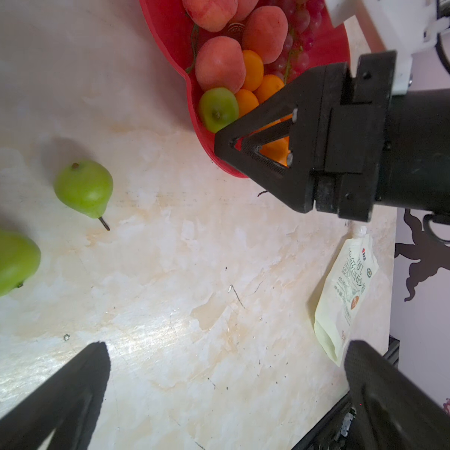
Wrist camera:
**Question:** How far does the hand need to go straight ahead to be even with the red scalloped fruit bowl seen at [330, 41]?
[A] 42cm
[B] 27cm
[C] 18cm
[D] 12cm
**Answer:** B

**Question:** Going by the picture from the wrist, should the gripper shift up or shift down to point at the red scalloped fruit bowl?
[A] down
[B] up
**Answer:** B

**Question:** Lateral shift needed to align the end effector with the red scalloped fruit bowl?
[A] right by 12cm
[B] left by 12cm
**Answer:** A

